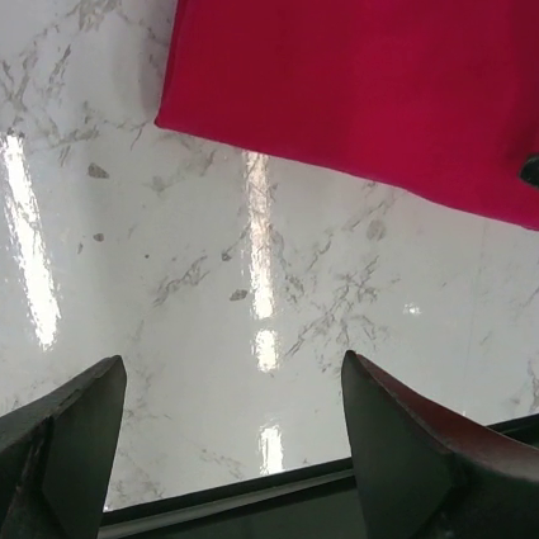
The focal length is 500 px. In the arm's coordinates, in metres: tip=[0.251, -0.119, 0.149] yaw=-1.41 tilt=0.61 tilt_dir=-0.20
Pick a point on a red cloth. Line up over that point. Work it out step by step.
Red cloth: at (428, 98)
Going straight down, the gripper lands at: (173, 265)
Offset right in the image ≈ 0.127 m
Offset up in the image ≈ 0.086 m
Image right, in the arm's axes = (cos(yaw), sin(yaw)) = (cos(-1.41), sin(-1.41)) = (0.160, -0.987)
Image up, in the arm's axes = (-sin(yaw), cos(yaw)) = (0.987, 0.160)
Move = offset right · image right + offset up · image up = 0.127 · (0.160, -0.987) + 0.086 · (0.987, 0.160) = (0.105, -0.112) m
Goal = tip + move = (0.251, -0.119) + (0.105, -0.112) = (0.356, -0.231) m
Distance to move = √(0.105² + (-0.112)²) = 0.154 m
Lined up before moving (within 0.02 m)? 0.154 ≥ 0.02, so no
